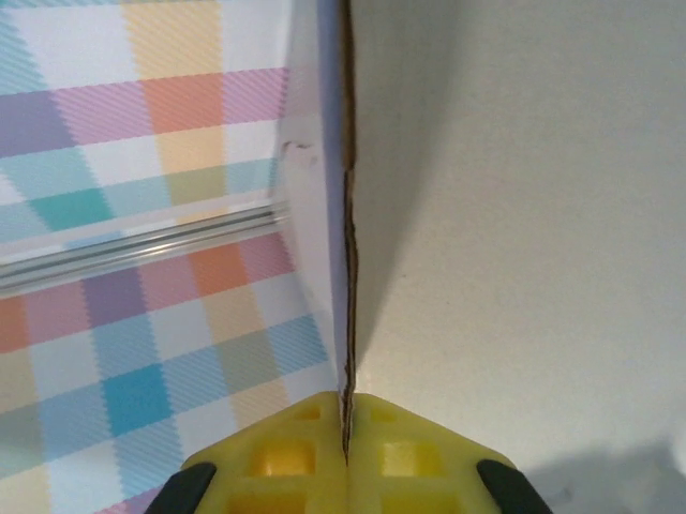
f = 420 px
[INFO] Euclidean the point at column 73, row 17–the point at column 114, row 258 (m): 0.427
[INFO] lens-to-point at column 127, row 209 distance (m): 0.648
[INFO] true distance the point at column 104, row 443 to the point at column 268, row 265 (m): 0.377
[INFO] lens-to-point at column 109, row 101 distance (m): 0.463
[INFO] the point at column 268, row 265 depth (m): 0.782
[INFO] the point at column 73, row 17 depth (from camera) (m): 0.371
